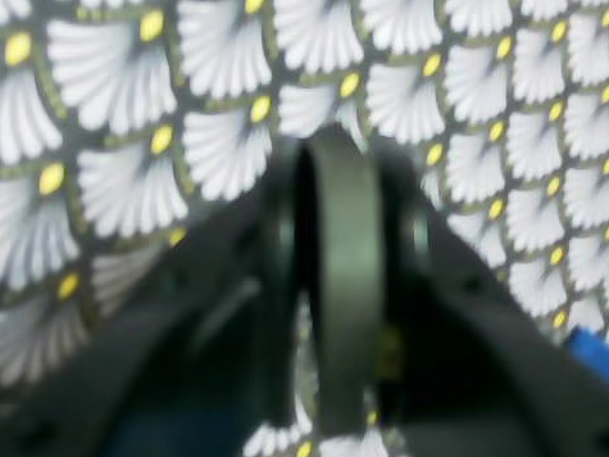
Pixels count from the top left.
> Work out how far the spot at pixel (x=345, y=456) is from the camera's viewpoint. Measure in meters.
Approximately 0.227m.
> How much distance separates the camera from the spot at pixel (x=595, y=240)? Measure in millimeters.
About 264mm from the camera.
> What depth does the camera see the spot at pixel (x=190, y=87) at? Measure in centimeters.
Around 16.3cm.
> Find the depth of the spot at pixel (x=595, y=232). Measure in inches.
Roughly 10.4in.
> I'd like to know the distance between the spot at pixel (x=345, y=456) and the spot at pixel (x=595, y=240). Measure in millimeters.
I'd say 126mm.
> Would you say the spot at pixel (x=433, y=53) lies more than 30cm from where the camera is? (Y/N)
N
